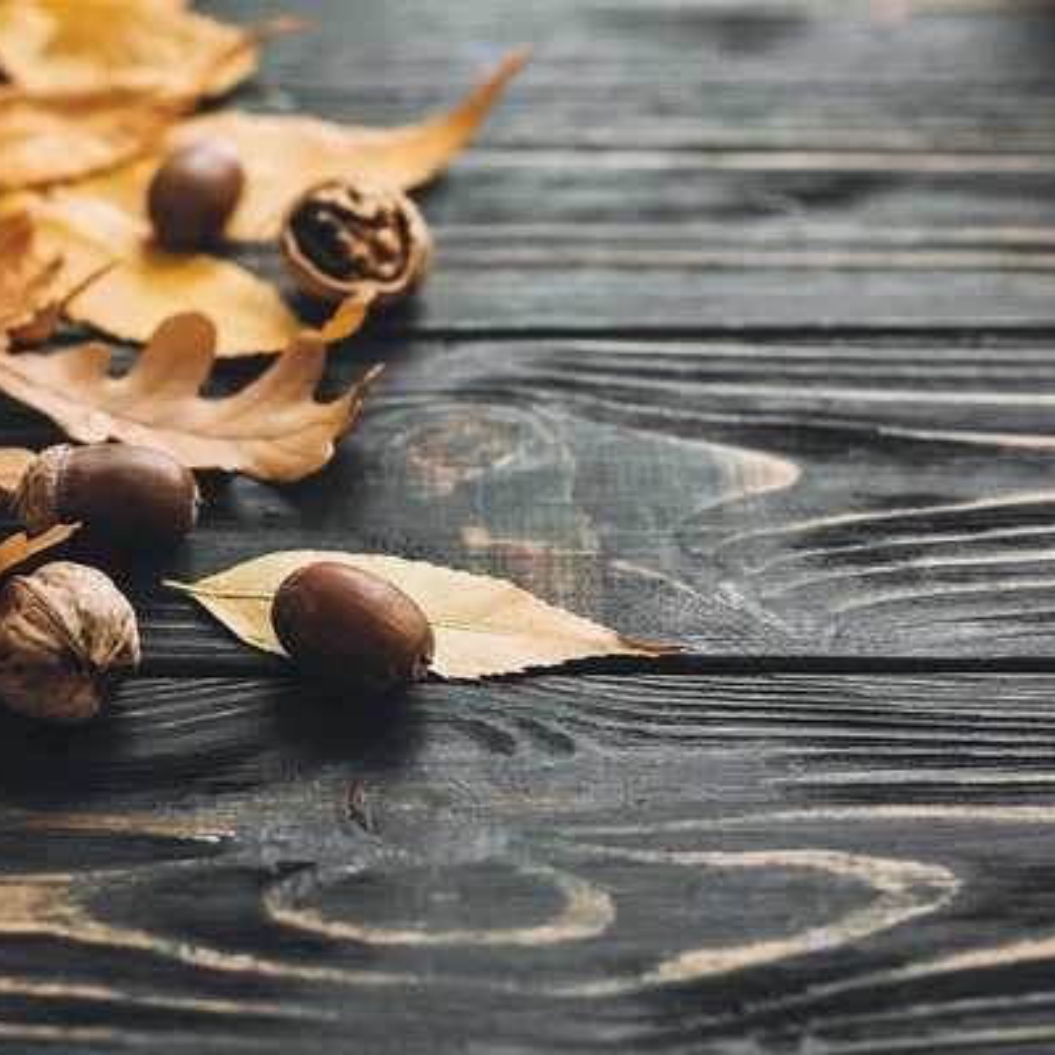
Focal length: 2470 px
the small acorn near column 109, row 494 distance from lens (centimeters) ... 47.0
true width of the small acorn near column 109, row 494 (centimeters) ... 1.9
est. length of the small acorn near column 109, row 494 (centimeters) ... 3.4
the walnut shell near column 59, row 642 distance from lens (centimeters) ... 44.1
